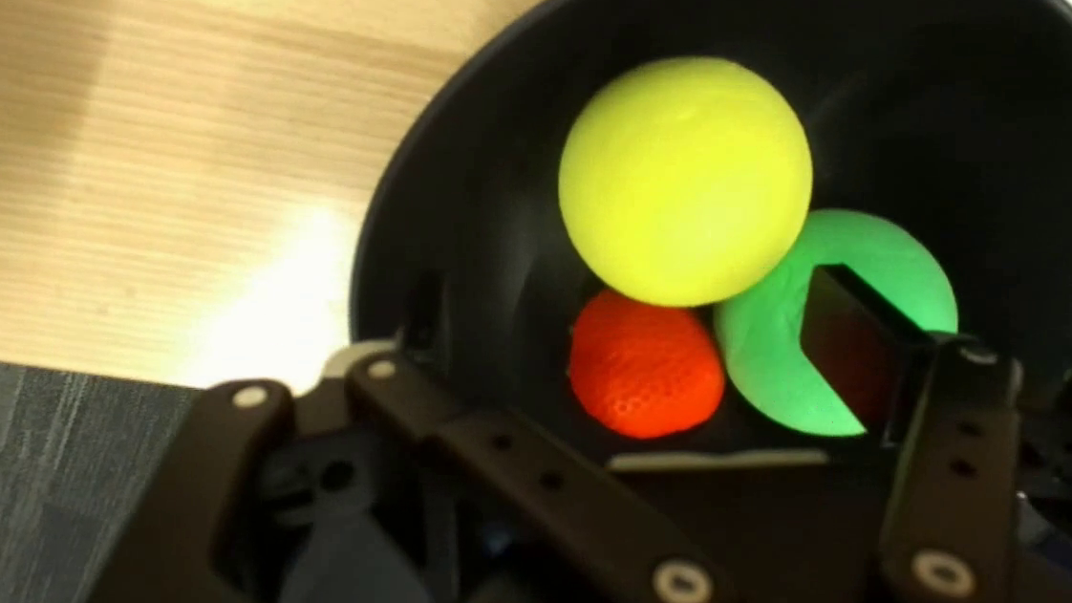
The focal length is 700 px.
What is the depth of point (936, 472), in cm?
8.5
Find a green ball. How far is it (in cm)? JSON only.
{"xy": [766, 328], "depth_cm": 17.8}
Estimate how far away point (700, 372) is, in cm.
18.9
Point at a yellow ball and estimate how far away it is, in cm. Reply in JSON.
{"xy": [685, 181], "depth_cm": 14.5}
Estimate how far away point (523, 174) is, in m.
0.183
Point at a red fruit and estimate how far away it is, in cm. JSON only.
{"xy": [643, 367], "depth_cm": 18.7}
